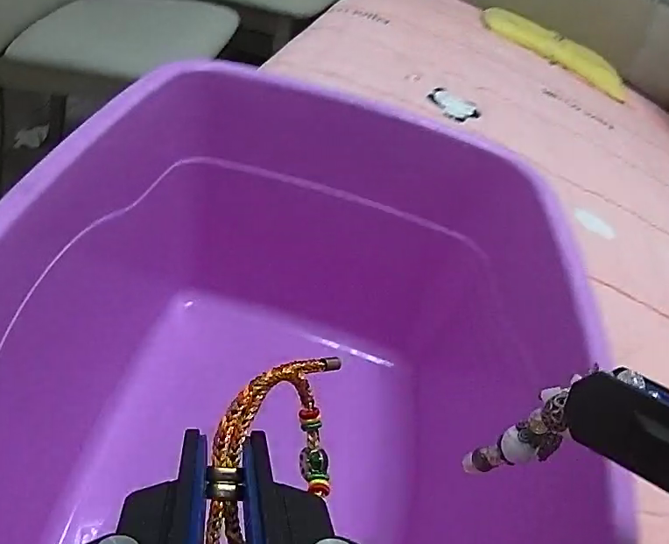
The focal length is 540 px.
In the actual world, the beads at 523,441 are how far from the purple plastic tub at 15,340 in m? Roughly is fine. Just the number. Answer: 0.19
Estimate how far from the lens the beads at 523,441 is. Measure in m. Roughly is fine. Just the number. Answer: 0.14
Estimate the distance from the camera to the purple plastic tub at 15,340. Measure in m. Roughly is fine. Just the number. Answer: 0.19
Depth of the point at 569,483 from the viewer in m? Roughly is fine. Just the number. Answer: 0.18
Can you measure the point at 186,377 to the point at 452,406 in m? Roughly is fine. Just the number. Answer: 0.18
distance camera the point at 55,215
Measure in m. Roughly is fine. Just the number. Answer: 0.20
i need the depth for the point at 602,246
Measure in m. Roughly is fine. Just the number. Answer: 0.68
